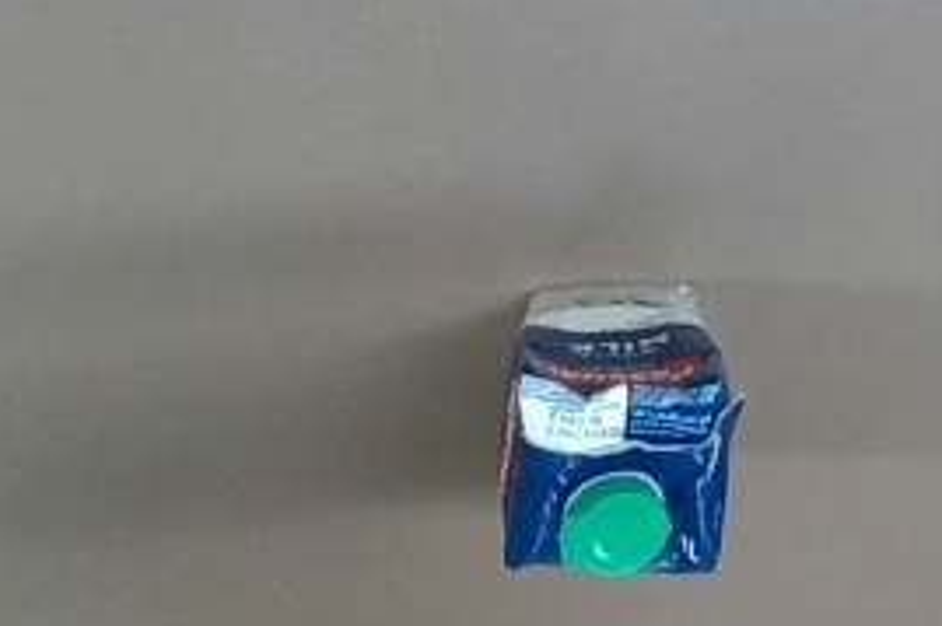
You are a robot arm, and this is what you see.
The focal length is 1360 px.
the green cap width, estimated: 3.4cm.
camera range to the green cap: 41.9cm.
